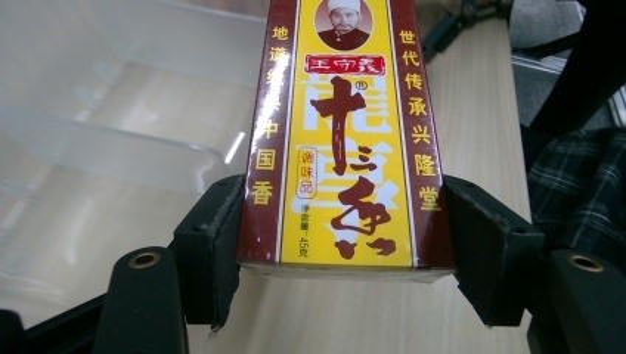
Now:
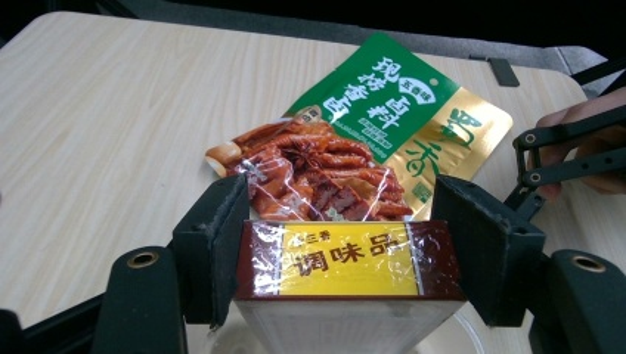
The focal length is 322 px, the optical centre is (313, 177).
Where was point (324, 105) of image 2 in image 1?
out of view
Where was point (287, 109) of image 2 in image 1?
out of view
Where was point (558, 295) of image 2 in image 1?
on the gripper
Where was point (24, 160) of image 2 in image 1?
out of view
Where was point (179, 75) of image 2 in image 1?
out of view
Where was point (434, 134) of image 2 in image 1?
out of view
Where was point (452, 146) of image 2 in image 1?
out of view
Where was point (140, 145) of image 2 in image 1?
out of view
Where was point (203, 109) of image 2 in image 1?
out of view
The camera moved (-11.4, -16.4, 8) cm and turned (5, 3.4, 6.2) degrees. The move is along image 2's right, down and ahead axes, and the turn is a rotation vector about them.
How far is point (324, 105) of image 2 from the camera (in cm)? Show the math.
In image 1: out of view, so can't triangulate
Estimated depth ≈ 28.8 cm
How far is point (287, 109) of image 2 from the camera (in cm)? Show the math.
In image 1: out of view, so can't triangulate
Estimated depth ≈ 29.9 cm
